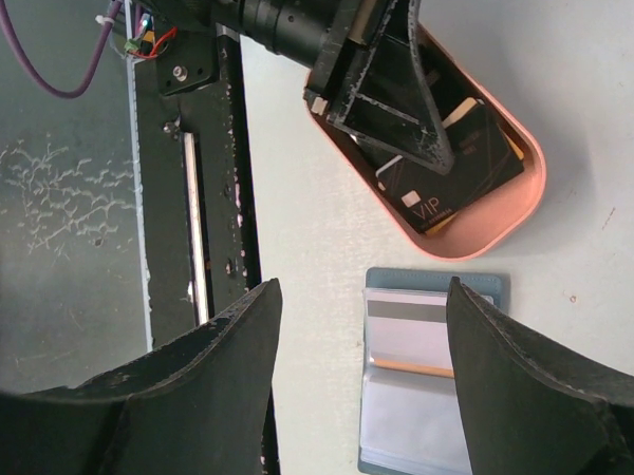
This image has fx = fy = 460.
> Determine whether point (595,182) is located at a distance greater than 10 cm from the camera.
Yes.
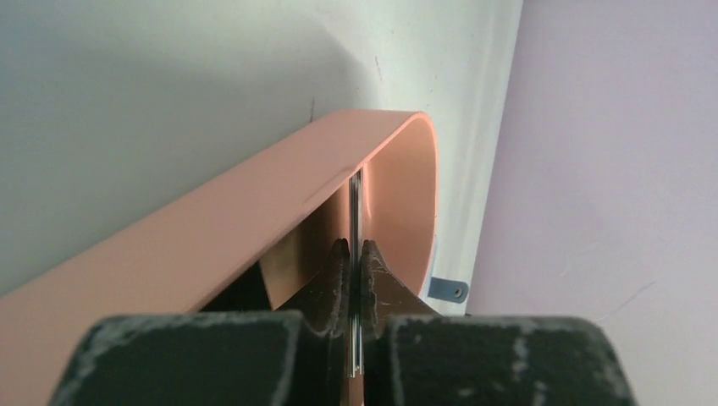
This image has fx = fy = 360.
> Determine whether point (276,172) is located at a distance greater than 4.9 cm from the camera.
Yes.
